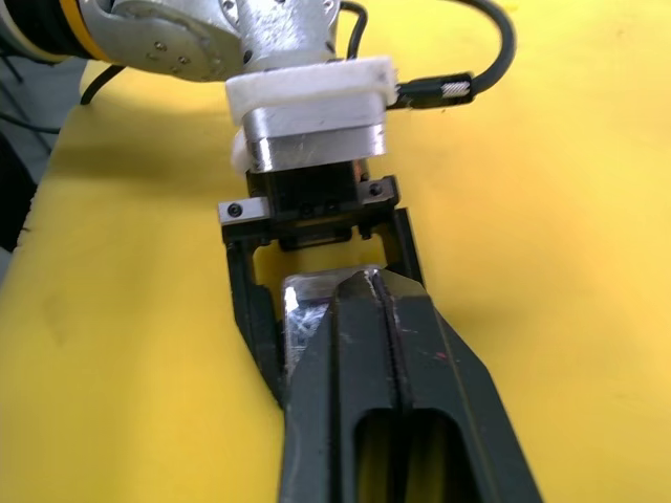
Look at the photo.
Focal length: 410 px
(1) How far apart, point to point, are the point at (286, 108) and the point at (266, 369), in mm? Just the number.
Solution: 97
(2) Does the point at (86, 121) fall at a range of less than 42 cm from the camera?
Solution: Yes.
